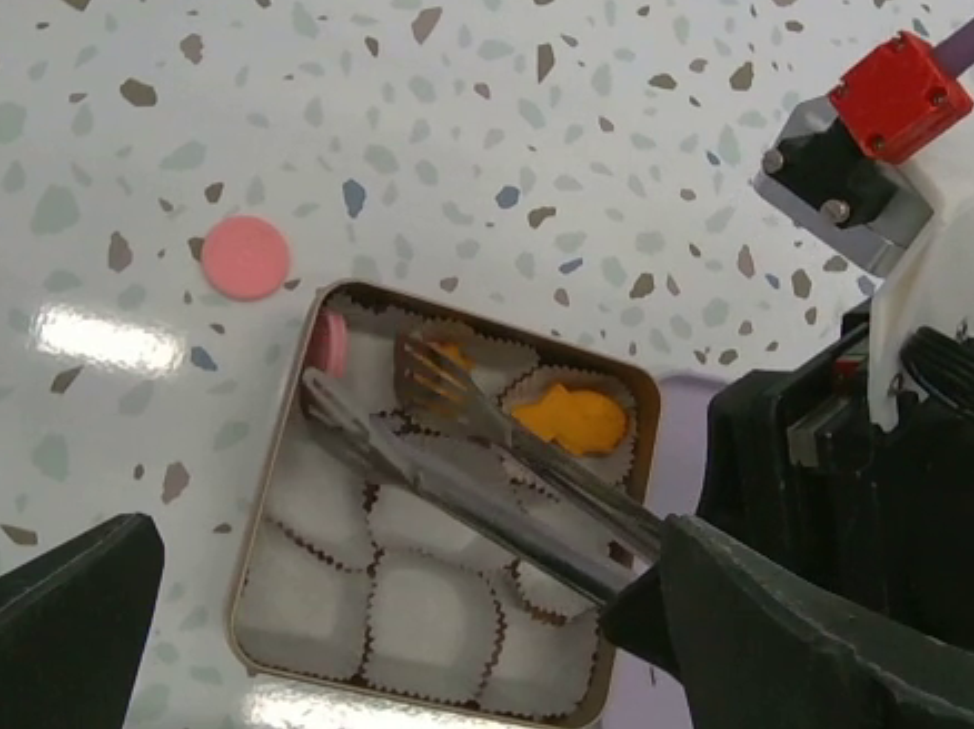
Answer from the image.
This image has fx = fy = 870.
- In the wrist camera image, does the pink disc near (245, 256) need to be moved right or left to be at the purple tray near (645, 727)?
- right
- Is the width of the pink disc near (245, 256) small enough for fingers that open to 2.8 inches?
- yes
- Moving the purple tray near (645, 727) toward the pink disc near (245, 256): up or down, as seen in the picture?
- up
